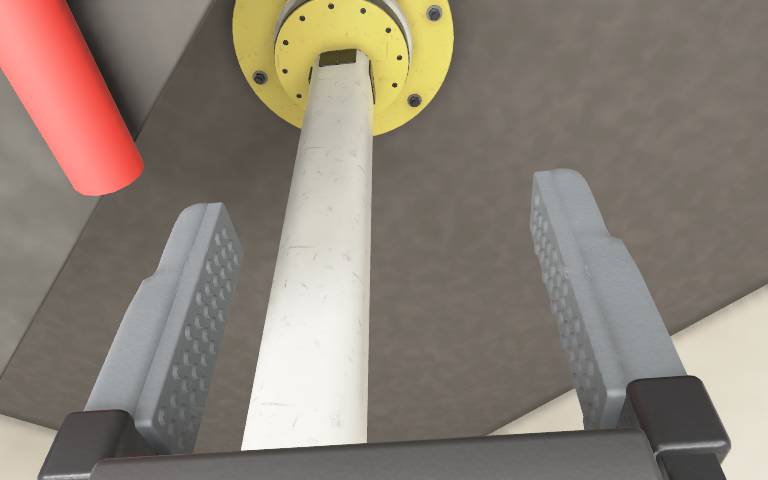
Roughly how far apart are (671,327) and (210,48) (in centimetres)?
132.9

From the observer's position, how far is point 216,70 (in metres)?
1.00

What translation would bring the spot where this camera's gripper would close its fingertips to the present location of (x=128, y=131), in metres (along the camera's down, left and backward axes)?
(-0.034, 0.093, -0.077)

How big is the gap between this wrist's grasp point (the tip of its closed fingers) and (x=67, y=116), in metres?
0.12

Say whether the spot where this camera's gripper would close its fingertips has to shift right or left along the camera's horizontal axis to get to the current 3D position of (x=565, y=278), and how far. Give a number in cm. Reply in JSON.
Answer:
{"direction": "right", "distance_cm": 3.4}

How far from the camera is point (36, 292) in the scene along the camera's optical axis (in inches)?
10.93

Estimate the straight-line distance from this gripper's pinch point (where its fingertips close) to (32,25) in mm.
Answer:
120

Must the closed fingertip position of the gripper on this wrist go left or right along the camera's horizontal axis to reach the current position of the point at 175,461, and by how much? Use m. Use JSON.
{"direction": "left", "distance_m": 0.025}

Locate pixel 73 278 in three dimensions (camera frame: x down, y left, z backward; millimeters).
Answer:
(94, 757, -1372)

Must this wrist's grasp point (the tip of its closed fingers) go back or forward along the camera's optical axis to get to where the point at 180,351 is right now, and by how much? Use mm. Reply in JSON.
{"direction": "back", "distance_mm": 31}

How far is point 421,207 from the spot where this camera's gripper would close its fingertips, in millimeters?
1096

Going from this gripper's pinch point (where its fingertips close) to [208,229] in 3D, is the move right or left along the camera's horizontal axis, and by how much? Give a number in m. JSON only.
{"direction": "left", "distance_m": 0.036}

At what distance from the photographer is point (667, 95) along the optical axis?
103.8 cm

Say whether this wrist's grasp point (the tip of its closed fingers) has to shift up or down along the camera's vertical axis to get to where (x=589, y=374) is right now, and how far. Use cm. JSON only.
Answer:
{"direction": "down", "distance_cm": 2.7}

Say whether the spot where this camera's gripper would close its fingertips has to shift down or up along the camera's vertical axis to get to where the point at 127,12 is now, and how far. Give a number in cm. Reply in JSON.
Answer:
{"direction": "up", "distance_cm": 6.8}

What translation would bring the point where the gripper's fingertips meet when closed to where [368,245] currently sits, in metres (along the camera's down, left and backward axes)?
(0.012, 0.016, -0.477)

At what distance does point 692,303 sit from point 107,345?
5.145ft

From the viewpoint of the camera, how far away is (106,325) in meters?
1.50

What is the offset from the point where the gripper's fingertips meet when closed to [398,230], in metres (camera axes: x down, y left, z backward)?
(-0.015, -0.034, -1.137)

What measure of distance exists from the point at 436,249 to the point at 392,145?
0.31m
